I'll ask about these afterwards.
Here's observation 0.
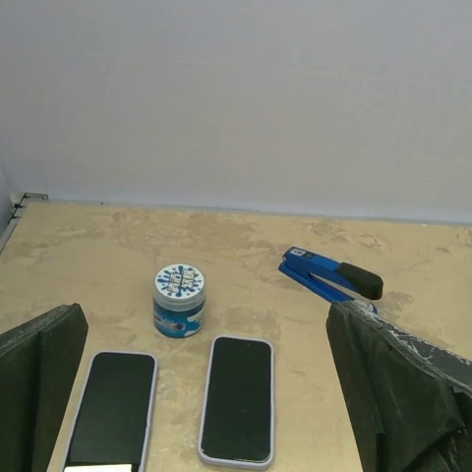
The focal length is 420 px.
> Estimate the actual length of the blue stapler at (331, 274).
approx. 15.0 centimetres
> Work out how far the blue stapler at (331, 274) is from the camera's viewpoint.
approx. 57.5 centimetres
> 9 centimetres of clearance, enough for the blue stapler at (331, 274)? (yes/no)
yes
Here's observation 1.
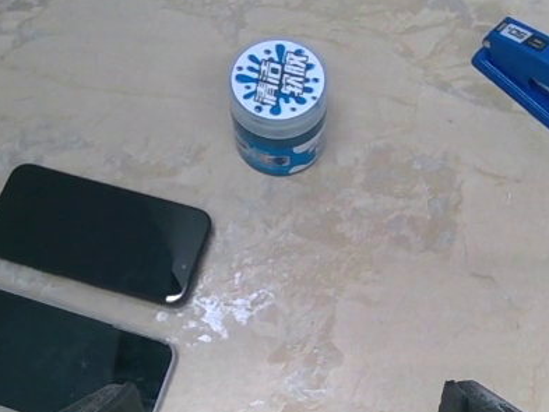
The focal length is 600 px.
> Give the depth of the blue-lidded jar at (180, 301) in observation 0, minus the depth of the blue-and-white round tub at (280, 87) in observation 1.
10.9 centimetres
